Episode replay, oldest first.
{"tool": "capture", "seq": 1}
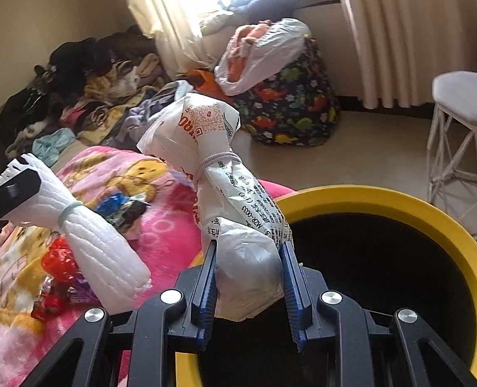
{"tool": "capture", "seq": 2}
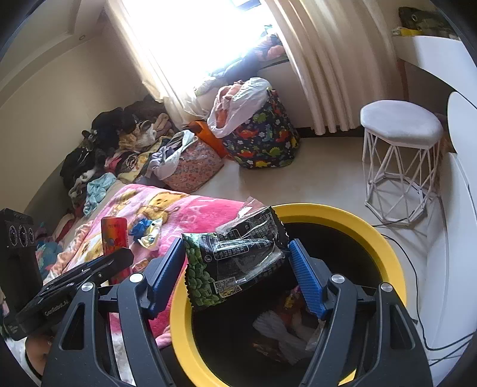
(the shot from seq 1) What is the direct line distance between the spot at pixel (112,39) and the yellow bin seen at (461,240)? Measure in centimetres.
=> around 217.7 cm
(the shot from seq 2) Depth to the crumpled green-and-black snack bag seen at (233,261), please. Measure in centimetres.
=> around 10.6 cm
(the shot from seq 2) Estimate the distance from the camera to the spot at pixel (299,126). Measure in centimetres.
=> around 128.7 cm
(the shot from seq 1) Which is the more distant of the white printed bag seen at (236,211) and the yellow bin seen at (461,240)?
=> the yellow bin
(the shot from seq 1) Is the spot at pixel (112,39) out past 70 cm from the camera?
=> yes
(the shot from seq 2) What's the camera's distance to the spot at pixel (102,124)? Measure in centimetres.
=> around 137.4 cm
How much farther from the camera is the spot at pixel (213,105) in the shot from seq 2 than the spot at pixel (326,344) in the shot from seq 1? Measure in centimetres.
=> 157.2 cm
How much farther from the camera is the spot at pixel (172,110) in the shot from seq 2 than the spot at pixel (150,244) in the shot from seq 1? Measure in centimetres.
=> 132.5 cm
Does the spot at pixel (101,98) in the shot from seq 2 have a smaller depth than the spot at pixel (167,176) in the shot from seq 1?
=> no
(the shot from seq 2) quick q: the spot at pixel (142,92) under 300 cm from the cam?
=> yes
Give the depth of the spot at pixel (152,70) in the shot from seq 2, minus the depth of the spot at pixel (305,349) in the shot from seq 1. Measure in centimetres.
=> 131.8 cm
